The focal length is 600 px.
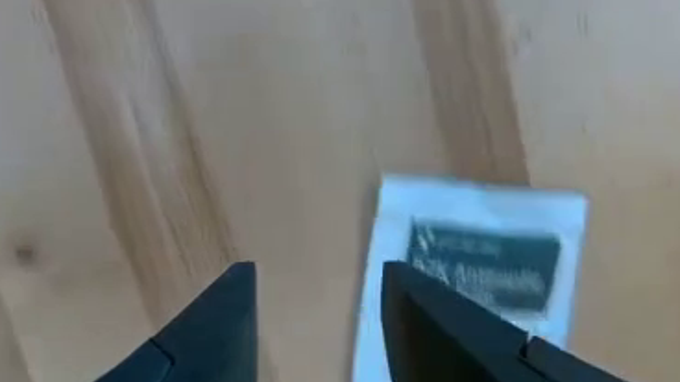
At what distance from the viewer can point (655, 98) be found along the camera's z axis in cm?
15.1

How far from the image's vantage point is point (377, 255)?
0.147m

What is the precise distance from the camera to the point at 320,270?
0.147 m

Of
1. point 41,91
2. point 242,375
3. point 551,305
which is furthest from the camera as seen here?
point 551,305

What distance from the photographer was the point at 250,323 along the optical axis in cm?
8.3

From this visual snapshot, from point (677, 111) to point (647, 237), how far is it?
0.102ft

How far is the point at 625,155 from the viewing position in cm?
15.3

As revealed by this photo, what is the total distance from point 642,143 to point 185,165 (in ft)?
0.359

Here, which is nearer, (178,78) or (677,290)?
(178,78)

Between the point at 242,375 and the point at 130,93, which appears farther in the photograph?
the point at 130,93

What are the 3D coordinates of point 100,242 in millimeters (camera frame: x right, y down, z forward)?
(-57, 12, 138)

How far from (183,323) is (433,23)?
9.4 cm

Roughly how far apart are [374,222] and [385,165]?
1.4 cm

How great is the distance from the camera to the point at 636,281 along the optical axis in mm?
159

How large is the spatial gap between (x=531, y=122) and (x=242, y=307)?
0.092m

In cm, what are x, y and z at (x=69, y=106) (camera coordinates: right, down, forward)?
(-6.2, -1.9, 13.2)

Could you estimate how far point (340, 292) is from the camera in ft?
0.487

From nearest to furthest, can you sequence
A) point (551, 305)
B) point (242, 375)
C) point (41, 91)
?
point (242, 375), point (41, 91), point (551, 305)

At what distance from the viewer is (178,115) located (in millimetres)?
136

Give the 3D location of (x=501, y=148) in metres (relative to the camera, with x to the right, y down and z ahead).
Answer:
(0.038, -0.010, 0.148)

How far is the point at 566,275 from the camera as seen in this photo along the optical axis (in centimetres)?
15.5

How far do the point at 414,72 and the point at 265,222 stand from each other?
0.049m

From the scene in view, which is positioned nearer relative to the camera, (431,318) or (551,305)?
(431,318)
